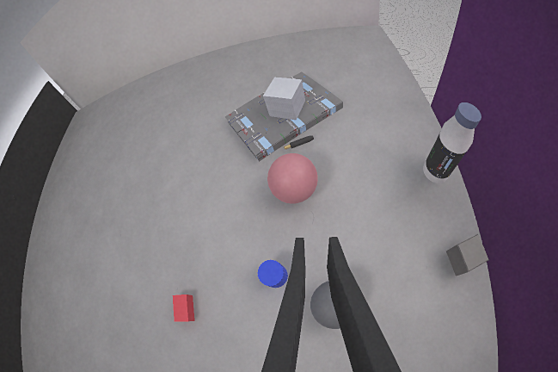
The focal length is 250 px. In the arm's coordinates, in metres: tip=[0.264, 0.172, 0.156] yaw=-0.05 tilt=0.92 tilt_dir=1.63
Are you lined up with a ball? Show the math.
Ball: pixel (324, 306)
Going straight down, the gripper lands at: (326, 284)
Offset right in the picture ≈ -0.001 m
Offset up in the picture ≈ -0.029 m
Picture right, in the arm's axes = (cos(yaw), sin(yaw)) = (cos(-0.05), sin(-0.05)) = (0.999, -0.050)
Picture up, in the arm's axes = (-sin(yaw), cos(yaw)) = (0.050, 0.999)
Move = offset right × picture right + offset up × picture up = -0.001 × (0.999, -0.050) + (-0.029) × (0.050, 0.999) = (-0.002, -0.029) m
New position = tip + move = (0.264, 0.172) + (-0.002, -0.029) = (0.262, 0.143) m
Length of the move = √((-0.002)² + (-0.029)²) = 0.029 m
Lined up (within 0.02 m)? 0.029 ≥ 0.02, so no
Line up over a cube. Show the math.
Cube: pixel (467, 255)
Going straight down, the gripper lands at: (326, 284)
Offset right in the picture ≈ 0.178 m
Offset up in the picture ≈ 0.013 m
Picture right, in the arm's axes = (cos(yaw), sin(yaw)) = (cos(-0.05), sin(-0.05)) = (0.999, -0.050)
Picture up, in the arm's axes = (-sin(yaw), cos(yaw)) = (0.050, 0.999)
Move = offset right × picture right + offset up × picture up = 0.178 × (0.999, -0.050) + 0.013 × (0.050, 0.999) = (0.178, 0.004) m
New position = tip + move = (0.264, 0.172) + (0.178, 0.004) = (0.442, 0.176) m
Length of the move = √(0.178² + 0.004²) = 0.178 m
Lined up to begin with (within 0.02 m)? 0.178 ≥ 0.02, so no
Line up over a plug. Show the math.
Plug: pixel (299, 142)
Going straight down, the gripper lands at: (326, 284)
Offset right in the picture ≈ -0.030 m
Offset up in the picture ≈ 0.213 m
Picture right, in the arm's axes = (cos(yaw), sin(yaw)) = (cos(-0.05), sin(-0.05)) = (0.999, -0.050)
Picture up, in the arm's axes = (-sin(yaw), cos(yaw)) = (0.050, 0.999)
Move = offset right × picture right + offset up × picture up = -0.030 × (0.999, -0.050) + 0.213 × (0.050, 0.999) = (-0.019, 0.214) m
New position = tip + move = (0.264, 0.172) + (-0.019, 0.214) = (0.245, 0.386) m
Length of the move = √((-0.019)² + 0.214²) = 0.215 m
Lined up to begin with (within 0.02 m)? 0.215 ≥ 0.02, so no
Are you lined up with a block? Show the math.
Block: pixel (183, 307)
Going straight down, the gripper lands at: (326, 284)
Offset right in the picture ≈ -0.190 m
Offset up in the picture ≈ -0.038 m
Picture right, in the arm's axes = (cos(yaw), sin(yaw)) = (cos(-0.05), sin(-0.05)) = (0.999, -0.050)
Picture up, in the arm's axes = (-sin(yaw), cos(yaw)) = (0.050, 0.999)
Move = offset right × picture right + offset up × picture up = -0.190 × (0.999, -0.050) + (-0.038) × (0.050, 0.999) = (-0.192, -0.028) m
New position = tip + move = (0.264, 0.172) + (-0.192, -0.028) = (0.072, 0.144) m
Length of the move = √((-0.192)² + (-0.028)²) = 0.194 m
Lined up (within 0.02 m)? 0.194 ≥ 0.02, so no
